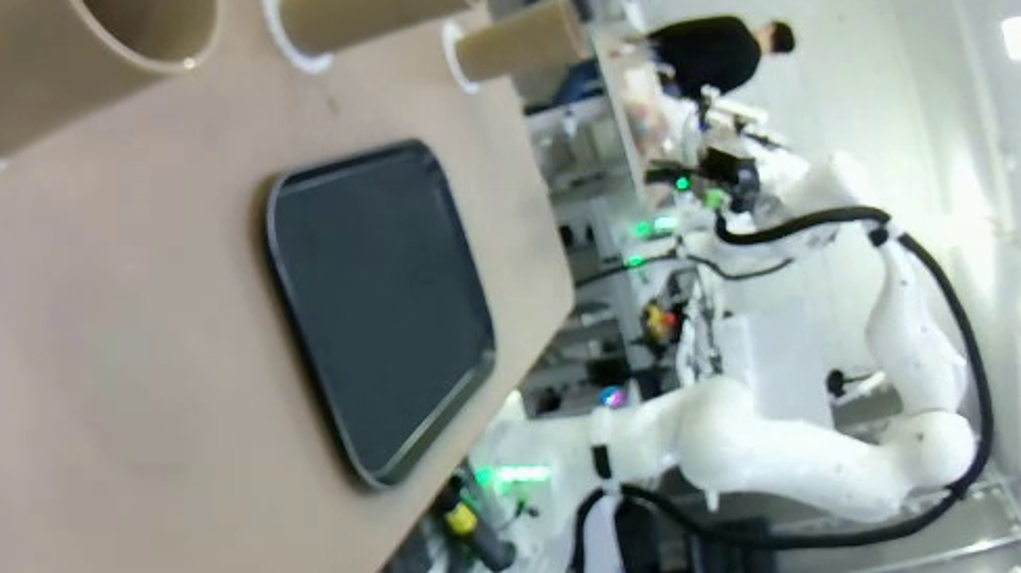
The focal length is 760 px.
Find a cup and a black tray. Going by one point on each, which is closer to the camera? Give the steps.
Cup: pixel (139, 11), depth ≈ 27.5 cm
Black tray: pixel (365, 237), depth ≈ 64.7 cm
Compare the depths: 27.5 < 64.7
Closer to the camera: cup
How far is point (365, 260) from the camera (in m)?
0.639
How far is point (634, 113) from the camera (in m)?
2.067
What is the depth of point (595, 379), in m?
2.851
